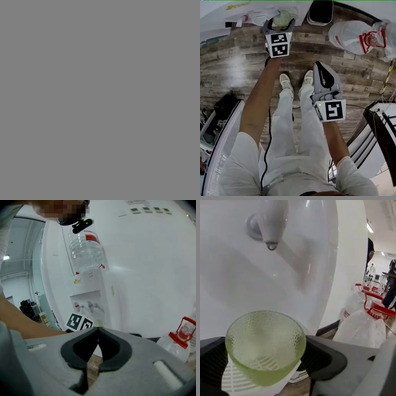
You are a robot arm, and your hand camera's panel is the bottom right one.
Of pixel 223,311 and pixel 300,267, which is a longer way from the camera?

Pixel 300,267

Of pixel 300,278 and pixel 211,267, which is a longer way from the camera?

Pixel 300,278

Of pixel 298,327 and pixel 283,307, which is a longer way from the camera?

Pixel 283,307

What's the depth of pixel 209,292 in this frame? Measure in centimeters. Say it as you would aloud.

Six centimetres

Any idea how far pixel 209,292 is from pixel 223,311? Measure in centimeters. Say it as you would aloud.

Three centimetres

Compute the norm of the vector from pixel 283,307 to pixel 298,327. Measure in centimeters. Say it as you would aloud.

Four centimetres

